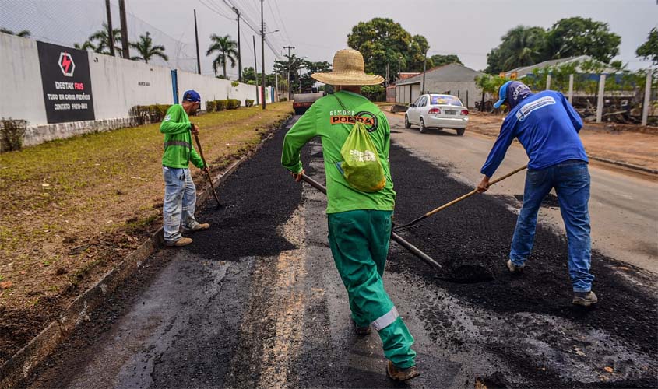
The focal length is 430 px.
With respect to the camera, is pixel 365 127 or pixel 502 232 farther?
pixel 502 232

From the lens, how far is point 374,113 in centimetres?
271

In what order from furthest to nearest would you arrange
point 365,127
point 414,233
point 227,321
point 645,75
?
point 645,75 > point 414,233 > point 227,321 > point 365,127

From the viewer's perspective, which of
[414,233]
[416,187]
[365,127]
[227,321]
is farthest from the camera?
[416,187]

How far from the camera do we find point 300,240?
4953mm

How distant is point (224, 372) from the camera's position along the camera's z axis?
2.61 metres

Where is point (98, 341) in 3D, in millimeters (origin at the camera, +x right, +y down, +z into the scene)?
(-1611, 1031, 3027)

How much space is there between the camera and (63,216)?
219 inches

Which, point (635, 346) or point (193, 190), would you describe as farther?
point (193, 190)

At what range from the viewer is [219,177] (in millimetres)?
7945

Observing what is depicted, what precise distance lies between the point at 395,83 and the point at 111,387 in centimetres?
6058

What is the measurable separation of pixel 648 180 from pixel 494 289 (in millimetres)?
7329

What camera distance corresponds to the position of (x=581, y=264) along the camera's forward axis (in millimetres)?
3400

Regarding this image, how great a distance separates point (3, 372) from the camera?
252 cm

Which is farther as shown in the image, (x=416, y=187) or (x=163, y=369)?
(x=416, y=187)

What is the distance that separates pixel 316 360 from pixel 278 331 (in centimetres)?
44

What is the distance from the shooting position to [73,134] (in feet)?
43.9

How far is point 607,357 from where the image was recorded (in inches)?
108

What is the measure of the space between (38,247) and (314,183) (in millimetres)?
3083

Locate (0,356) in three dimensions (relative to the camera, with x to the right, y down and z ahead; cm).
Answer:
(-200, 99, 263)

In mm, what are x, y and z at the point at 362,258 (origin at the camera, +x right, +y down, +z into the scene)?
(198, 381, 2566)

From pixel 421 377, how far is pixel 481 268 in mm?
1669

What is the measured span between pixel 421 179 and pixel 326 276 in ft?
15.3
